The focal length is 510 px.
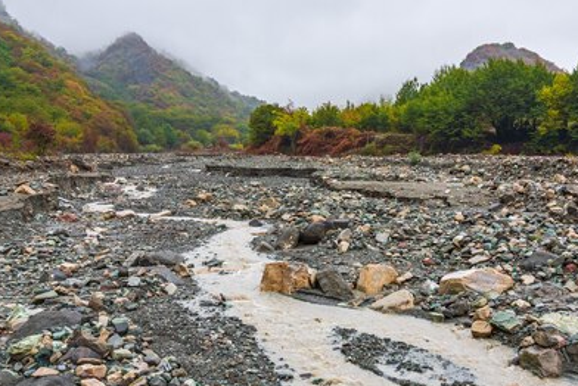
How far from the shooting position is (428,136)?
38.4 m

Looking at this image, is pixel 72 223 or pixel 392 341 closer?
pixel 392 341

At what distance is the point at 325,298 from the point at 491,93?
32.0 meters

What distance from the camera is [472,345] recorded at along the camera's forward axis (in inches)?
233

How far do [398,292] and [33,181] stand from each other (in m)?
16.3

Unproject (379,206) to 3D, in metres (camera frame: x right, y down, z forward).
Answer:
(2.50, 0.39, 13.72)

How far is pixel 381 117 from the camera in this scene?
47.9 meters

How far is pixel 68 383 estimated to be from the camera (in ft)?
14.7

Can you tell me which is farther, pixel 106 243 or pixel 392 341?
pixel 106 243

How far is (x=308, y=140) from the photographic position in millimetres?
47597

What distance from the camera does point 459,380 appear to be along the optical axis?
5106mm

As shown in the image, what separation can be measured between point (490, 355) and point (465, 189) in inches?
417

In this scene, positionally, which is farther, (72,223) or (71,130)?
(71,130)

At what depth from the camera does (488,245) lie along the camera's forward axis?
29.6 ft

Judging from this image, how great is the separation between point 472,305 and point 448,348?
1151 mm

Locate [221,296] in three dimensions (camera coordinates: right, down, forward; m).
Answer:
(-1.04, 1.63, 7.86)

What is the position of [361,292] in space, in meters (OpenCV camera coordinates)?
(1.18, 1.60, 7.96)

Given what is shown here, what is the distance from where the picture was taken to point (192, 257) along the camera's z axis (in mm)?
10599

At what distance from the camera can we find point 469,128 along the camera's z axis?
35.7m

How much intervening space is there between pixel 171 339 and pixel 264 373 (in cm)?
137

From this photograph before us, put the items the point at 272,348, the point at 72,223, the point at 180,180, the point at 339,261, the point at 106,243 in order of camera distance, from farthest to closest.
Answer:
1. the point at 180,180
2. the point at 72,223
3. the point at 106,243
4. the point at 339,261
5. the point at 272,348

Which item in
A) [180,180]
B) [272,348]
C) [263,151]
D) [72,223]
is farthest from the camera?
[263,151]

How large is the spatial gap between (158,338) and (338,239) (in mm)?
5377
